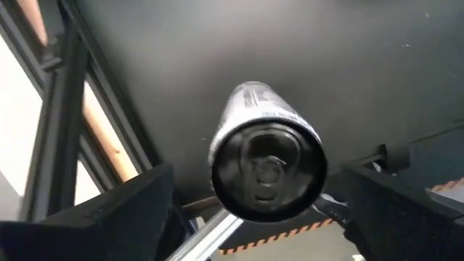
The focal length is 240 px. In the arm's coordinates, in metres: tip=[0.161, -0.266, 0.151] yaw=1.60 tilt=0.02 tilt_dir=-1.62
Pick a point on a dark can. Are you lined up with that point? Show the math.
Dark can: at (264, 159)
Going straight down, the gripper lands at: (255, 169)
Gap right in the image ~ 0.004 m
Gap up in the image ~ 0.005 m
Image right, in the arm's axes = (cos(yaw), sin(yaw)) = (cos(1.60), sin(1.60)) = (-0.029, 1.000)
Image up, in the arm's axes = (-sin(yaw), cos(yaw)) = (-1.000, -0.029)
Move = gap right * image right + gap up * image up = 0.004 * (-0.029, 1.000) + 0.005 * (-1.000, -0.029) = (-0.005, 0.004) m
New position = tip + move = (0.161, -0.266) + (-0.005, 0.004) = (0.156, -0.262) m
Distance to move = sqrt((-0.005)**2 + 0.004**2) = 0.006 m
Lined up (within 0.02 m)? 0.006 < 0.02, so yes
